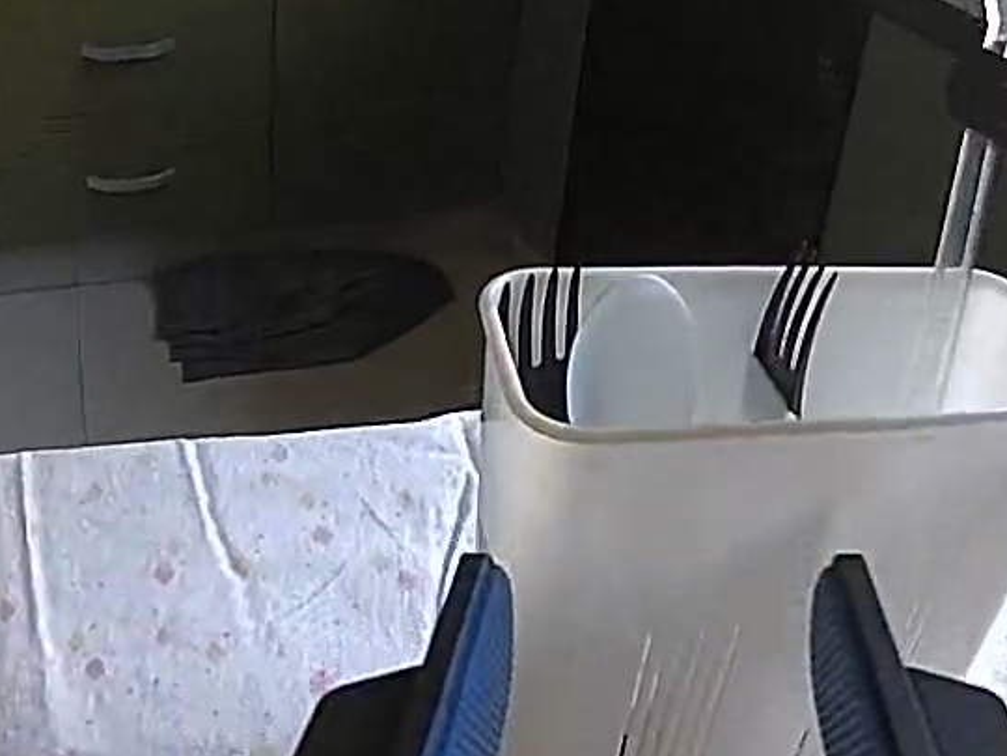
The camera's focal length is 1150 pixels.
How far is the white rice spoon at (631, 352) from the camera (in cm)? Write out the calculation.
Real span ≈ 3.1 cm
Edge pixels: (573, 352), (700, 352)
Span in pixels = 700 − 573 = 127 px
Depth = focal length × real span ÷ span in pixels = 1150 × 3.1 ÷ 127 = 28.1 cm
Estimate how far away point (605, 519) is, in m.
0.234
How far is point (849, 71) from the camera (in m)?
1.087
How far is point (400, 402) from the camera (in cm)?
165.4
